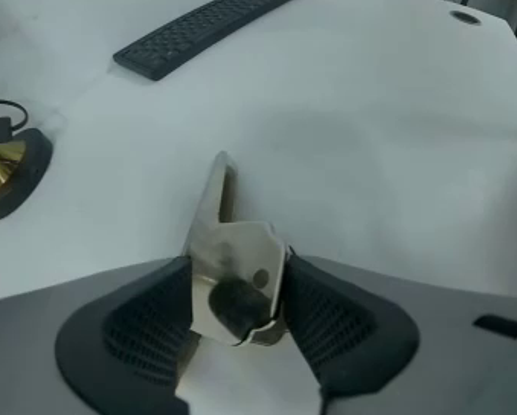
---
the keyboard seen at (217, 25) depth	28.6 cm
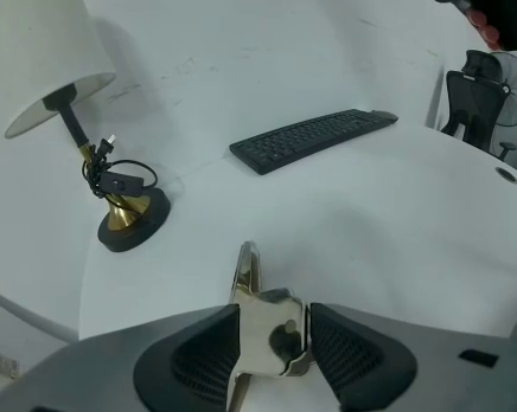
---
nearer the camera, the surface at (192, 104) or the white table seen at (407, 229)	the white table seen at (407, 229)
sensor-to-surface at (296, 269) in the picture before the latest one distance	9.2 cm
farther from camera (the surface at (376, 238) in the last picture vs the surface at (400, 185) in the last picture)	the surface at (400, 185) in the last picture
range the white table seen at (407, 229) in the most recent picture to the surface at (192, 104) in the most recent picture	40.9 cm
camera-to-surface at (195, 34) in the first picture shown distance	27.8 cm
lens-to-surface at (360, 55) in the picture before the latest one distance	24.4 cm
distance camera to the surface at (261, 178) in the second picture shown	31.2 cm
